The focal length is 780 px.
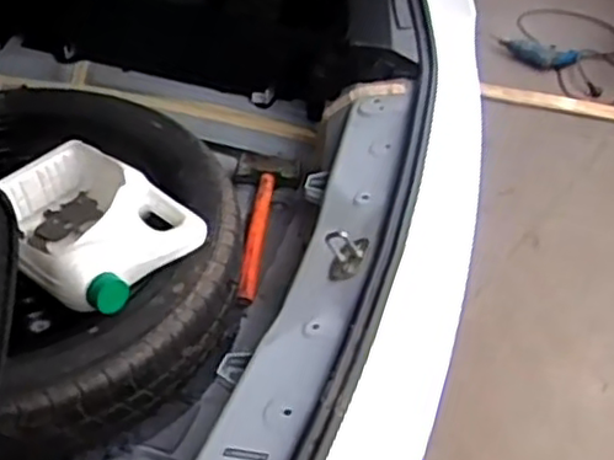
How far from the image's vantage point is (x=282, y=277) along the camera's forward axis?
1.227 m

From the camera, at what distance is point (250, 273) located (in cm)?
120.3

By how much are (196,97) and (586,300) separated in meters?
1.159

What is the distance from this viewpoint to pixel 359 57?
1303 mm

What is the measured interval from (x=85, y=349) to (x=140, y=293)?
11.0 cm

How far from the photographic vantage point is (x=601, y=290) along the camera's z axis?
2.082m

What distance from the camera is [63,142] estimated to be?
1.163 metres

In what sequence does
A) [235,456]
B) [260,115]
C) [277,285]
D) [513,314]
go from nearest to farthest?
[235,456] → [277,285] → [260,115] → [513,314]

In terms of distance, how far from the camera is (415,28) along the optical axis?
131.3 cm

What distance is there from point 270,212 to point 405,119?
0.272 m

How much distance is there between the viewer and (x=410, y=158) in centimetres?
111.8

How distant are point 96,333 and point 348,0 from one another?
27.29 inches

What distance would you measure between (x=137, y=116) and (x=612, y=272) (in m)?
1.434

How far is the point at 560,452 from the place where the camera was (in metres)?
1.670

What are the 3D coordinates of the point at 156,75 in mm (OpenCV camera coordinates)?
(-298, -307, 1531)

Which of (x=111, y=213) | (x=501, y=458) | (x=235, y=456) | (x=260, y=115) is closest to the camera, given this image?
(x=235, y=456)

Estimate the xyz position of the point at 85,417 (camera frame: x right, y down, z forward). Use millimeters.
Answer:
(-263, 223, 913)

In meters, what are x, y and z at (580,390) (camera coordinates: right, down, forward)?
(0.627, 0.369, 1.841)

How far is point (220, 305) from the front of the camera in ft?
3.410

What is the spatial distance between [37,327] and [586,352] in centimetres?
135.0

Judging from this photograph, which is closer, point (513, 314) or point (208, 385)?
point (208, 385)

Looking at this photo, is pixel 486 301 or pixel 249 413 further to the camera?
pixel 486 301

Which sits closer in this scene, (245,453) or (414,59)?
(245,453)
